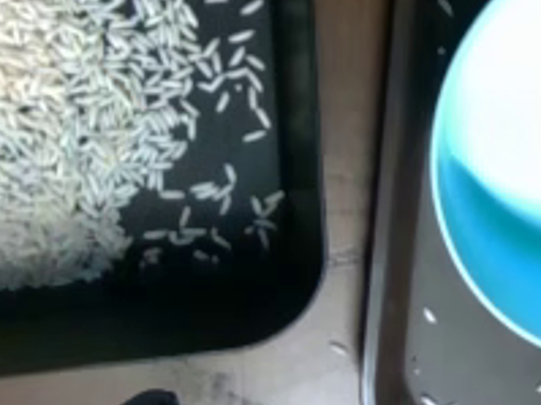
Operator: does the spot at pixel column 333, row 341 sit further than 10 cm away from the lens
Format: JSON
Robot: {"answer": true}
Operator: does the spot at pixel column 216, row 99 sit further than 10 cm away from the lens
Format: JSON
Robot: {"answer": true}
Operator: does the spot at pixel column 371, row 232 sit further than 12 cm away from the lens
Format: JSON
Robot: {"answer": true}
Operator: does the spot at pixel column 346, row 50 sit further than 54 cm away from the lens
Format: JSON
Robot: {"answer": false}
